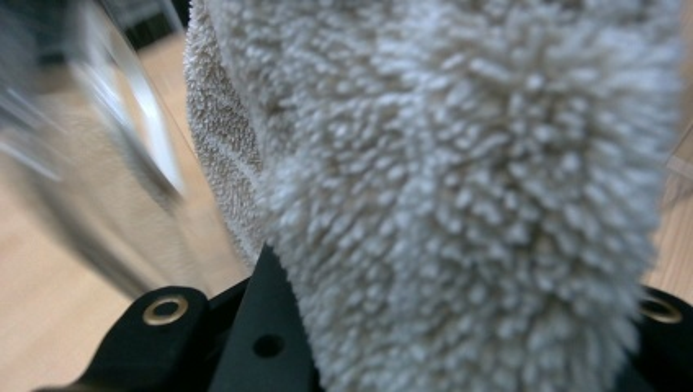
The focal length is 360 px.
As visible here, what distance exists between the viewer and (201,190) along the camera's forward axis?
0.883ft

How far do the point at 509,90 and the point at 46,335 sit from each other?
0.252 metres

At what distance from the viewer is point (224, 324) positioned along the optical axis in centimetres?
7.3

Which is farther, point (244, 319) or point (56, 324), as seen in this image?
point (56, 324)

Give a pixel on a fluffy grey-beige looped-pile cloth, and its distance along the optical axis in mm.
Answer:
[458,187], 47 mm

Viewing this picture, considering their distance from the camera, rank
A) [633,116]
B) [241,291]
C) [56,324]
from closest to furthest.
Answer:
[633,116]
[241,291]
[56,324]

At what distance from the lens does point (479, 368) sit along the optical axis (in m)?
0.046

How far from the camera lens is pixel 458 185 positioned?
4.7cm

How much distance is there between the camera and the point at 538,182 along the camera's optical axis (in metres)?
0.045

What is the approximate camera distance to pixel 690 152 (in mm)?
226

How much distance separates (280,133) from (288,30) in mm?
17

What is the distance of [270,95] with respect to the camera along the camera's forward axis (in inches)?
2.38

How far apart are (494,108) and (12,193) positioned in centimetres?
37.5

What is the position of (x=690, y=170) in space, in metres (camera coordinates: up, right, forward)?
(0.016, 0.210, 0.215)

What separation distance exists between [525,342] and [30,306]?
0.267 meters

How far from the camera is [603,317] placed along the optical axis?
0.046m

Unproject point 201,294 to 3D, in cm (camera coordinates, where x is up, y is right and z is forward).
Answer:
(-2.0, -2.9, 7.0)

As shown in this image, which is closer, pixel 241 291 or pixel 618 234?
pixel 618 234
